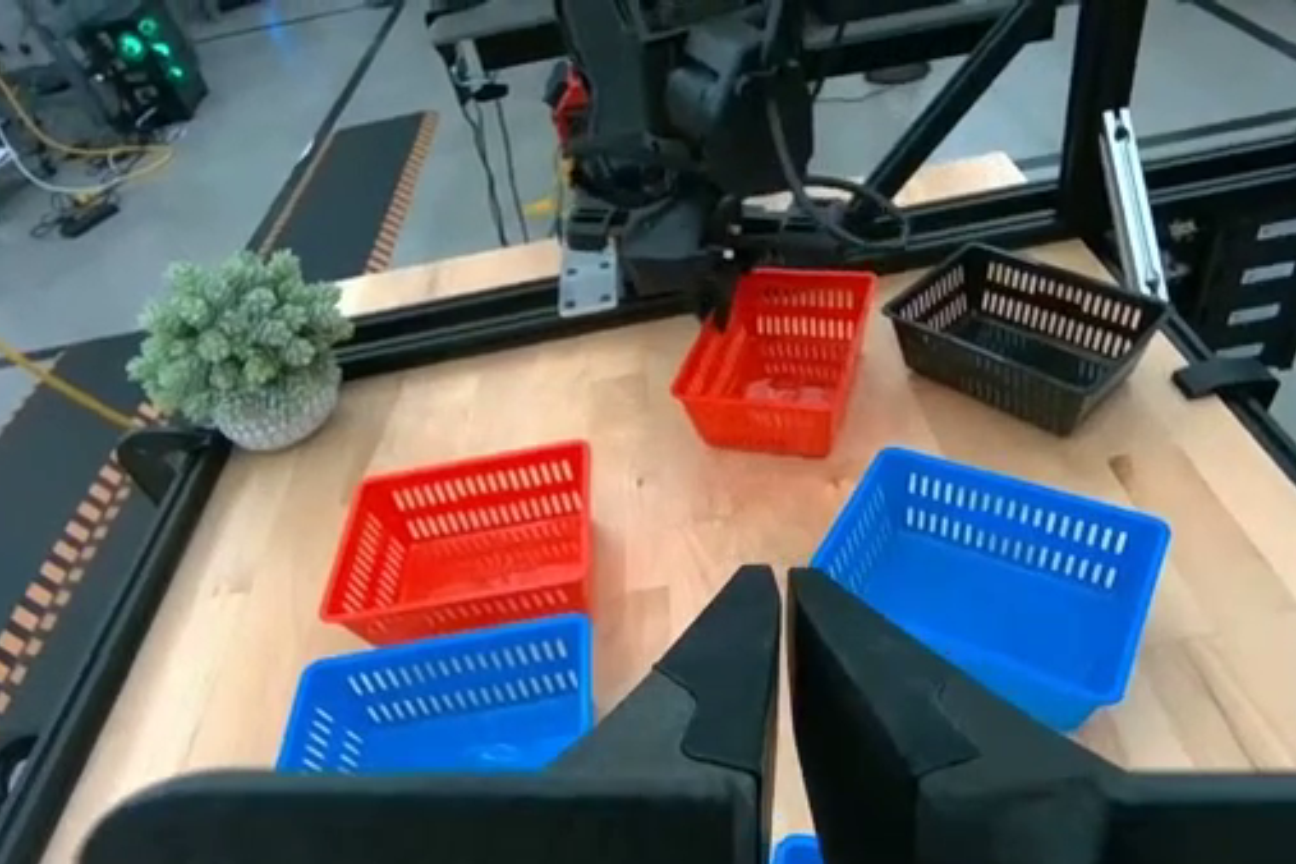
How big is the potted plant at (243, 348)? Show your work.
True size ≈ 13.9 cm
Edge pixels: (211, 425), (284, 251)
Size in pixels = √((284 − 211)² + (425 − 251)²) = 189 px
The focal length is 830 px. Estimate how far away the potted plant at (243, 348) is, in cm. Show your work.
Depth = focal length × true size ÷ size in pixels = 830 × 13.9 ÷ 189 = 61.0 cm
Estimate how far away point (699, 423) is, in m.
0.560
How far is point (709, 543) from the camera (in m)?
0.515
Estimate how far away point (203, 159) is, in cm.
377.4
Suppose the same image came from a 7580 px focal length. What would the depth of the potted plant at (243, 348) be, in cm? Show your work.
Depth = focal length × true size ÷ size in pixels = 7580 × 13.9 ÷ 189 = 557.5 cm
